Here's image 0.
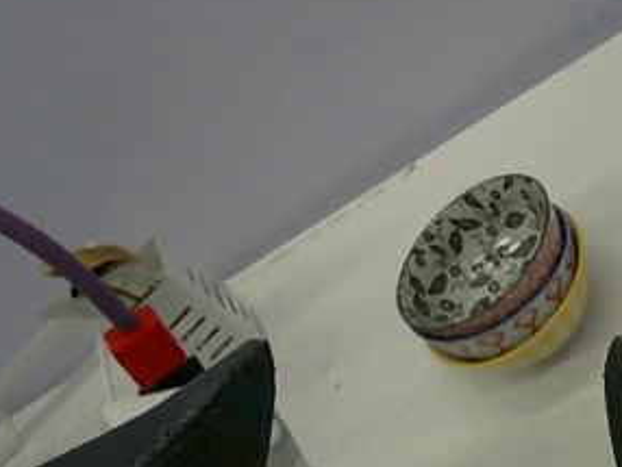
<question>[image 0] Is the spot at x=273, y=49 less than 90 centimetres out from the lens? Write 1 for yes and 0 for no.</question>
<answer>1</answer>
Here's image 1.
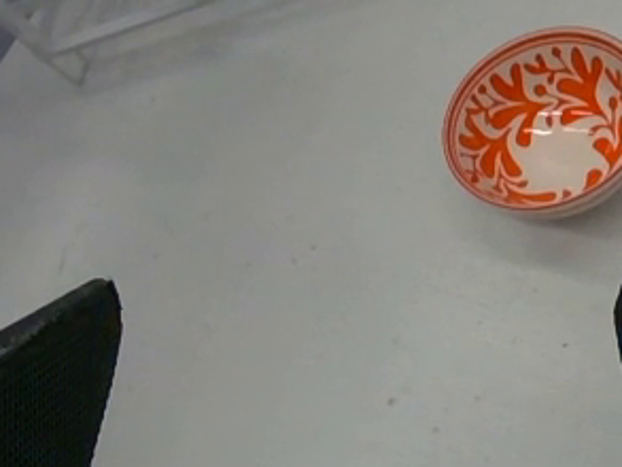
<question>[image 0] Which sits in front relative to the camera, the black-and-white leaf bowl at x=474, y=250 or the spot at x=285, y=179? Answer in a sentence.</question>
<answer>It looks like the black-and-white leaf bowl at x=474, y=250 is nearer.</answer>
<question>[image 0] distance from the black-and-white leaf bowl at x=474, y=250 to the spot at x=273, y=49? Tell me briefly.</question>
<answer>About 27.8 centimetres, straight-line.</answer>
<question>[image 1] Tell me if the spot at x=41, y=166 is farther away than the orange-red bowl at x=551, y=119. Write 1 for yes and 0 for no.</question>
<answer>1</answer>
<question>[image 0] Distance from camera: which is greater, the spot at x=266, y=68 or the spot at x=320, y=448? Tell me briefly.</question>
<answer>The spot at x=266, y=68, by depth.</answer>
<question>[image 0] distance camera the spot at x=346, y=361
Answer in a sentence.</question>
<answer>The depth is 66.6 centimetres.</answer>
